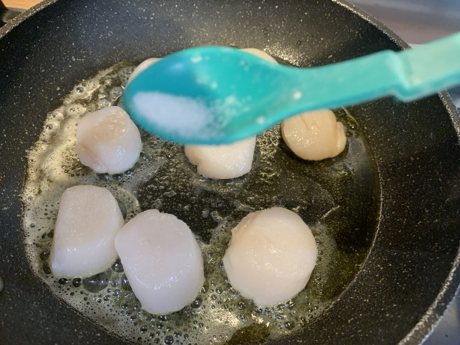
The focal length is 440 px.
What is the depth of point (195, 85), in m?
0.149
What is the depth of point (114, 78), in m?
0.258
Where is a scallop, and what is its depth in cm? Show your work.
Position in the image: (161, 261)
Opposite edges: (141, 212), (179, 309)
Apparent size = sqrt((179 - 141)^2 + (309 - 212)^2) = 104 px
True size: about 4.6 cm
Depth = focal length * true size / apparent size = 440 * 4.6 / 104 = 19.5 cm
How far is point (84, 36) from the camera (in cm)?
25.3
